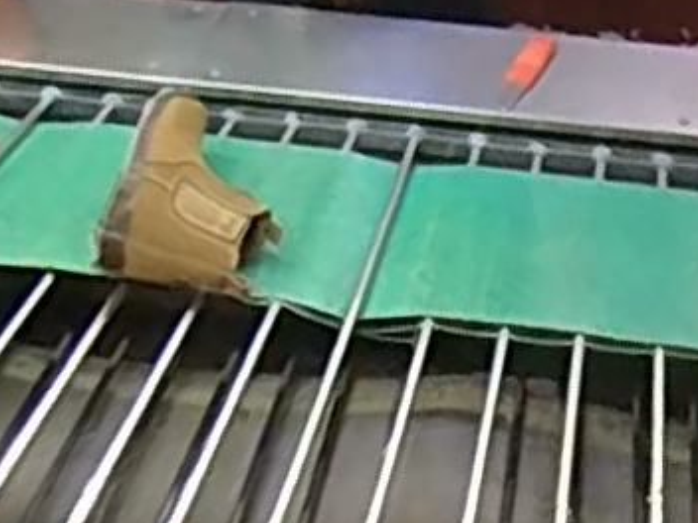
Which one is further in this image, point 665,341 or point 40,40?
point 40,40

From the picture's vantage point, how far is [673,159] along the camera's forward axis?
4.538ft

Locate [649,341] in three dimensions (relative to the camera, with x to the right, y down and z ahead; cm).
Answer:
(26.9, 7.2, 111.8)

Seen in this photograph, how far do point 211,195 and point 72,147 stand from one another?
0.884 ft

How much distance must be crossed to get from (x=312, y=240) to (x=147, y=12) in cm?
46.2

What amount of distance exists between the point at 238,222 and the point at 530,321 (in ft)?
0.933

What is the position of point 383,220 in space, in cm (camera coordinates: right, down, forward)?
(3.8, -4.1, 129.6)

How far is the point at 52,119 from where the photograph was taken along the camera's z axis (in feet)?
4.695

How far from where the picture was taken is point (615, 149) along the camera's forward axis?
4.602 ft

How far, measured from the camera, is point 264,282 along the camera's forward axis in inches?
46.67

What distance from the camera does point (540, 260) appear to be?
1.228 metres

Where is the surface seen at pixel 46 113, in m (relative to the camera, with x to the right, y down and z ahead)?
(-0.320, -0.161, 1.442)

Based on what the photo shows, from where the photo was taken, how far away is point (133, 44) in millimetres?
1545

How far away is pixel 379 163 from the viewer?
1392 mm

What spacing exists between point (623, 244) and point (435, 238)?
0.187 m

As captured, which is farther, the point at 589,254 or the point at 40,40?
the point at 40,40

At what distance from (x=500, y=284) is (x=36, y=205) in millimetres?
484

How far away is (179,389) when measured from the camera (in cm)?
154.7

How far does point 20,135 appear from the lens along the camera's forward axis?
4.597 feet

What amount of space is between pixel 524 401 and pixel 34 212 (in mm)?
576
